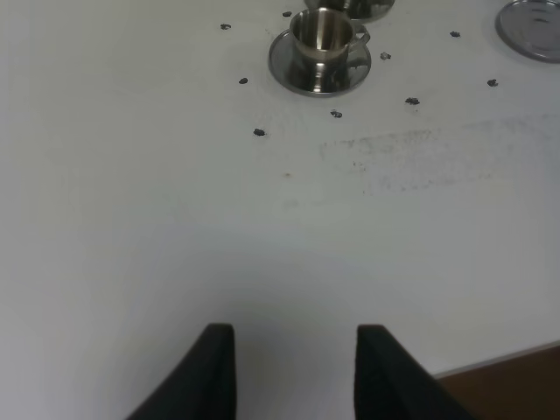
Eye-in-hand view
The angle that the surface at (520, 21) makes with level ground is 3 degrees.
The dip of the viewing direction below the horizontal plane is 55 degrees.
